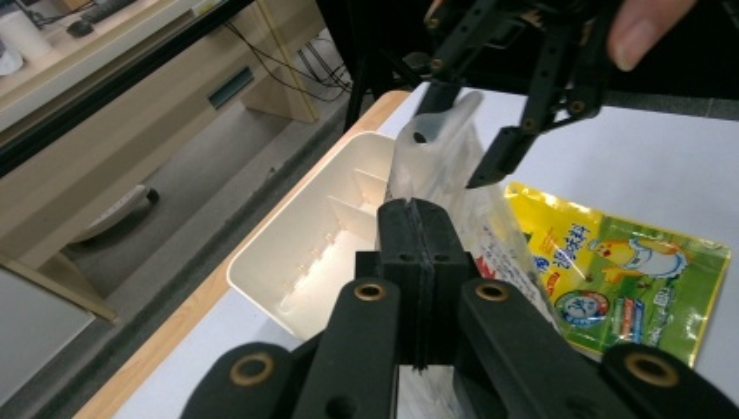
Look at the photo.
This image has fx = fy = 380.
> please estimate depth for pixel (284,74)
(Unit: meters)
1.62 metres.
> What is the depth value of pixel (171,238) in meters?
1.57 metres.
> Depth estimate for pixel (178,327), please. (Unit: meters)
0.49 metres.
> Estimate the distance that separates pixel (309,79) and pixel (155,138). (Unit: meters)
0.77 metres.
> Distance from camera to pixel (309,79) minus distance to pixel (661,287): what is it in meters?
1.48 metres.
